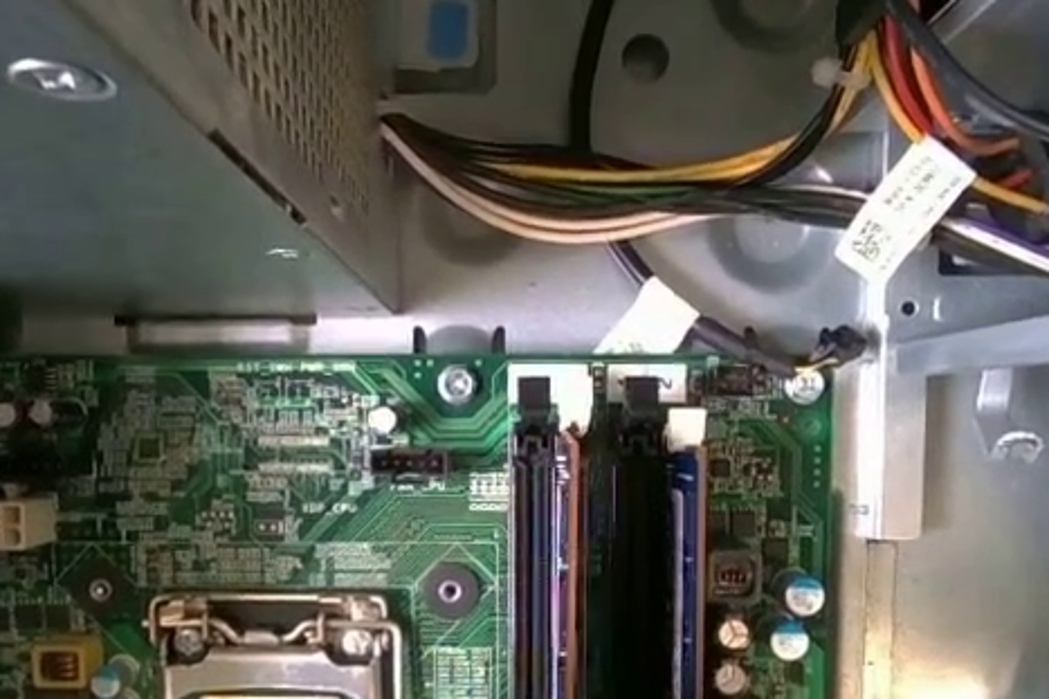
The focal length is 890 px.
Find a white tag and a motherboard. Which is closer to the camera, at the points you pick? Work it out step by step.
White tag: at (922, 187), depth ≈ 15.5 cm
Motherboard: at (122, 619), depth ≈ 19.0 cm
Depths: 15.5 < 19.0
Answer: white tag
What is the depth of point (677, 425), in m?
0.166
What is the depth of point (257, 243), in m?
0.112
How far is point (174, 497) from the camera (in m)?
0.188
